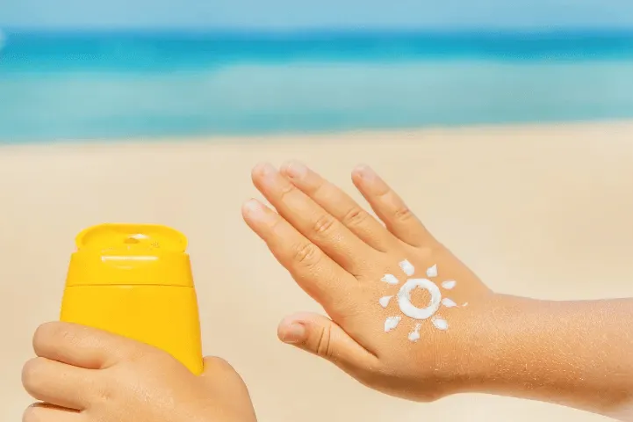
**Question:** What's the depth of the yellow bottle cap seen at (130, 257) in this frame, in cm? Answer in JSON.
**Answer:** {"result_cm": 47.6}

**Question:** Measure longest side of the yellow bottle cap seen at (130, 257). Give it in cm. Answer in JSON.
**Answer:** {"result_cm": 5.3}

